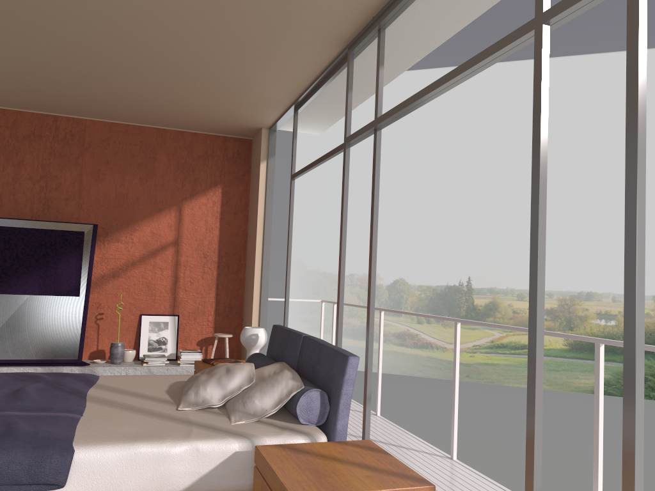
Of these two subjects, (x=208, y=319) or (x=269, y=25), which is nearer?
(x=269, y=25)

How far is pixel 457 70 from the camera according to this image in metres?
2.86

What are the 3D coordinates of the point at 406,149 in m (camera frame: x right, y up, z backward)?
(3.31, 4.03, -23.75)

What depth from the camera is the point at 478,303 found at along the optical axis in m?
22.3

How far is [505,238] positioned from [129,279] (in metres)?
17.8

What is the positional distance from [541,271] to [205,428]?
1730mm

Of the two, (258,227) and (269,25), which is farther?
(258,227)

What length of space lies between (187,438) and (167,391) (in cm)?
110

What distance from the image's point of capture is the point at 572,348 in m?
20.9

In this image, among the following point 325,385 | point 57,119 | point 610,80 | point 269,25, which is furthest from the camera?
point 610,80

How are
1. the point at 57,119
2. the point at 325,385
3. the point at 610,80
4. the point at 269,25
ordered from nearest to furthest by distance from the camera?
the point at 325,385 → the point at 269,25 → the point at 57,119 → the point at 610,80

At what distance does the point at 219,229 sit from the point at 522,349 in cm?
1727

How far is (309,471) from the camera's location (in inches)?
87.7

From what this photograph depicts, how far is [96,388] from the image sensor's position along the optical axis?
3.62m

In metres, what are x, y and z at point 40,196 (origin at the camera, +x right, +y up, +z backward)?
(-3.35, 0.57, -6.62)

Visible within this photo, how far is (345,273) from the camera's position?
79.6 ft

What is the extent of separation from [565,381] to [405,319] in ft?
20.9

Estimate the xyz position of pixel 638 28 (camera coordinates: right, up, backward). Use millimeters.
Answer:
(1022, 714, -1866)

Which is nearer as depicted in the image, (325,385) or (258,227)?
(325,385)

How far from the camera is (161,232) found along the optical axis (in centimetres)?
705

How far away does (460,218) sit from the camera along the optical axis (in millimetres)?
22730

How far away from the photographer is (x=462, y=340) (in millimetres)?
22351

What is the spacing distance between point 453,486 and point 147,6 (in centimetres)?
377
